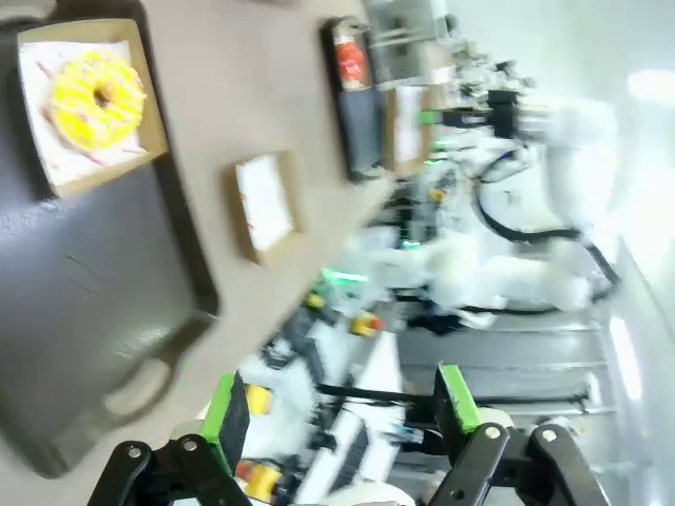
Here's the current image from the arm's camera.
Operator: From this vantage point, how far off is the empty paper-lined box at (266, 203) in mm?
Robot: I'd say 558 millimeters.
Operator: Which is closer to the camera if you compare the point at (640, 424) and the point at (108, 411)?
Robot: The point at (108, 411), it seems.
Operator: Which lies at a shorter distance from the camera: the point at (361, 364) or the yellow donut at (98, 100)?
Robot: the yellow donut at (98, 100)
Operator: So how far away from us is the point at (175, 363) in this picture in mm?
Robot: The point at (175, 363) sits about 365 millimeters away.
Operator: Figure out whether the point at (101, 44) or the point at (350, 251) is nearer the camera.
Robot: The point at (101, 44) is in front.
